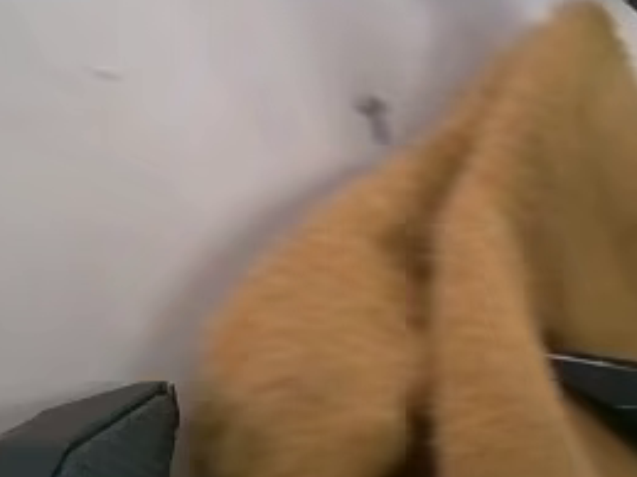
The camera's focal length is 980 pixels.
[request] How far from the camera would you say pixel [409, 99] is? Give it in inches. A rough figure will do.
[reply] Around 6 in
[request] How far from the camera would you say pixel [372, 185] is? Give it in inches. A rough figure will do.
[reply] Around 5 in
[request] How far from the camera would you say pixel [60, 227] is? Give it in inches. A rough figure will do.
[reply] Around 4 in
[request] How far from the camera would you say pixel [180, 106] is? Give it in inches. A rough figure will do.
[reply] Around 5 in
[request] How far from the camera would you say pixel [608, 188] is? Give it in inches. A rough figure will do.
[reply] Around 7 in
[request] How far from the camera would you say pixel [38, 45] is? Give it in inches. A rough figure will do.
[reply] Around 4 in
